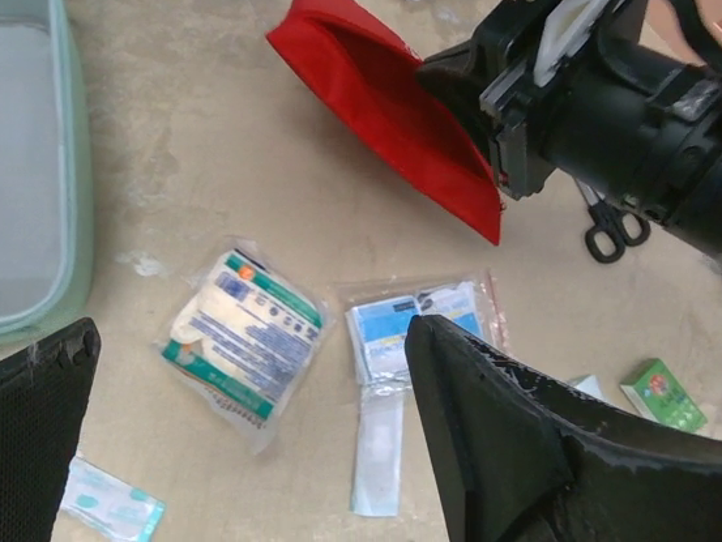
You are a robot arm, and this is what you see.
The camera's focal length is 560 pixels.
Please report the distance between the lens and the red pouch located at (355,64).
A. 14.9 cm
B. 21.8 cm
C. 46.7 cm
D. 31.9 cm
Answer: D.
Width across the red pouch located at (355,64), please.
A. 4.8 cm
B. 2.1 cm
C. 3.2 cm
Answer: A.
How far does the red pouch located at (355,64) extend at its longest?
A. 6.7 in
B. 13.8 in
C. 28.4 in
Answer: A.
